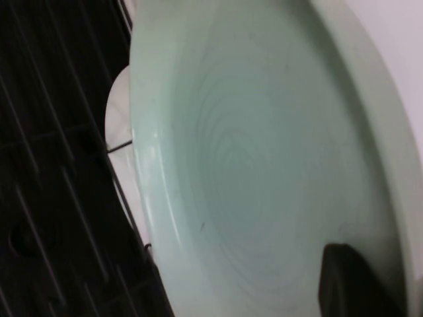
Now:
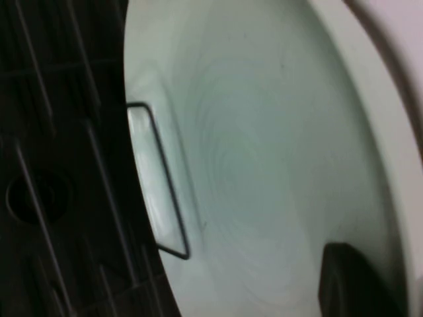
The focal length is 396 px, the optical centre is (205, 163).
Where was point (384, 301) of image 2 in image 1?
on the gripper
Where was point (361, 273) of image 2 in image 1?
on the gripper
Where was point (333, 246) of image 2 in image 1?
on the gripper
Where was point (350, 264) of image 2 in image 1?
on the gripper
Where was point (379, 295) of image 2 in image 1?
on the gripper
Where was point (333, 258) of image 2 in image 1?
on the gripper
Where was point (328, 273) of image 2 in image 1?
on the gripper
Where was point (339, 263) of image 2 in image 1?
on the gripper
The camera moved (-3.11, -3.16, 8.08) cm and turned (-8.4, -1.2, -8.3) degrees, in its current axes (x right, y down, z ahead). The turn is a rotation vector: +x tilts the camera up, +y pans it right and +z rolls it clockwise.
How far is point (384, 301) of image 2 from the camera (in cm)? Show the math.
Same point in image 1: it moves with the camera, so can't triangulate
Depth ≈ 8.2 cm
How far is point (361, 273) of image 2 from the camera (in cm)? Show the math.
Same point in image 1: it moves with the camera, so can't triangulate
Depth ≈ 9.4 cm
